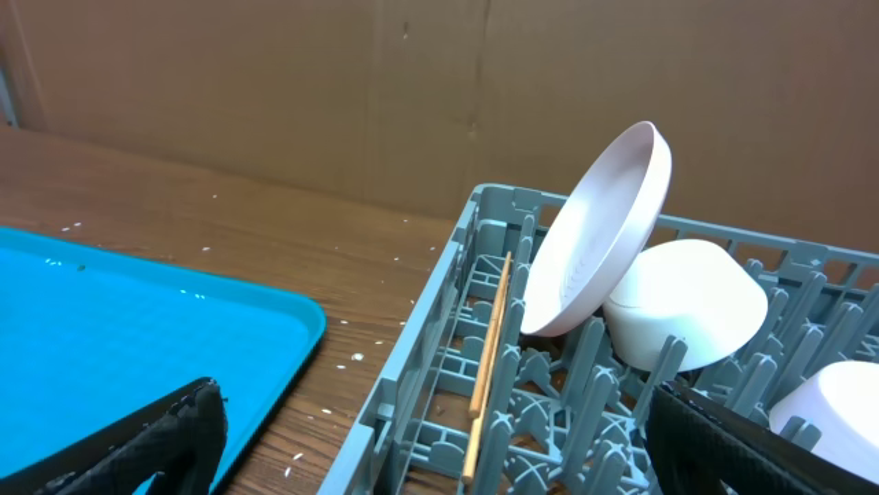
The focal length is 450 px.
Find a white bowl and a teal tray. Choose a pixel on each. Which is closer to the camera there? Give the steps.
White bowl: at (688, 296), depth ≈ 31.0 cm
Teal tray: at (124, 325), depth ≈ 37.3 cm
Compare the depths: 31.0 < 37.3
Answer: white bowl
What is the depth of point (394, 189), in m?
0.670
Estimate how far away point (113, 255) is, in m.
0.451
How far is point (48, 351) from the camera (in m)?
0.338
